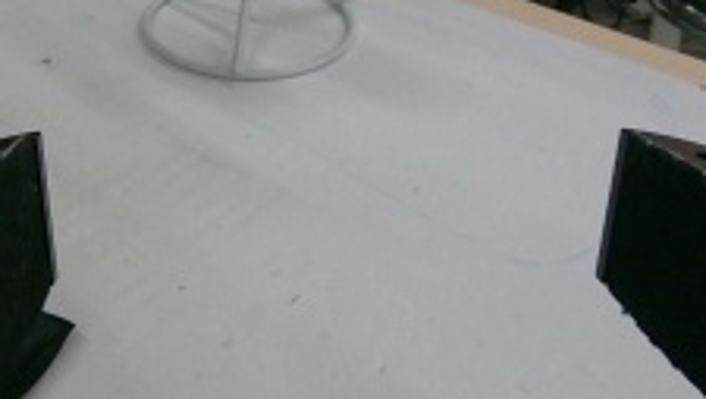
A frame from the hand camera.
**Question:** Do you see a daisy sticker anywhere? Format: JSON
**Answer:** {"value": false}

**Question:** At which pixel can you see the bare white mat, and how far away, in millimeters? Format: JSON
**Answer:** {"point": [403, 218], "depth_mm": 311}

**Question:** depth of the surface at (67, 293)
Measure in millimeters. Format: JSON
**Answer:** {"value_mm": 256}

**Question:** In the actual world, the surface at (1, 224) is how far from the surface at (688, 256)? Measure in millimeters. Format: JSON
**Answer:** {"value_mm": 85}

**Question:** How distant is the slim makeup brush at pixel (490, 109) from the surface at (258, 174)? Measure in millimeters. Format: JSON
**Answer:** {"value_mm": null}

